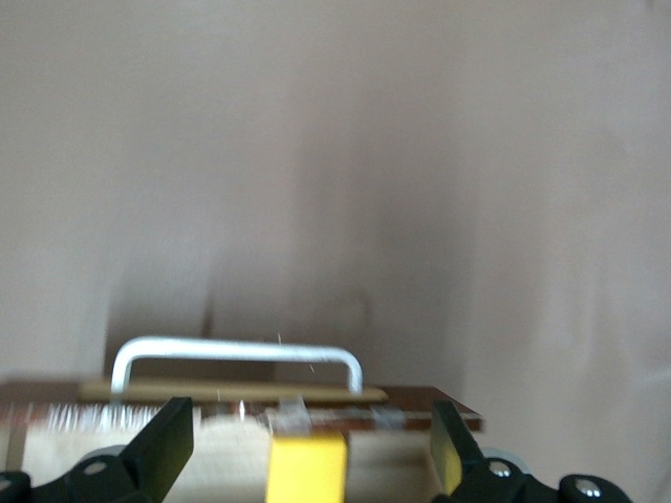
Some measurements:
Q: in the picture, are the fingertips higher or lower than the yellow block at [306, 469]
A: Higher.
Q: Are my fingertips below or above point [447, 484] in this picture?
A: Above.
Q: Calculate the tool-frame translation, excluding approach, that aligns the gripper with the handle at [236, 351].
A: 2.9 inches to the left, 1.2 inches down.
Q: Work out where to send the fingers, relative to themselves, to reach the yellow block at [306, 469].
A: 0.4 inches to the left, 3.3 inches down, 3.6 inches forward.
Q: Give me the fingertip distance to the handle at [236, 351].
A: 7.1 inches.
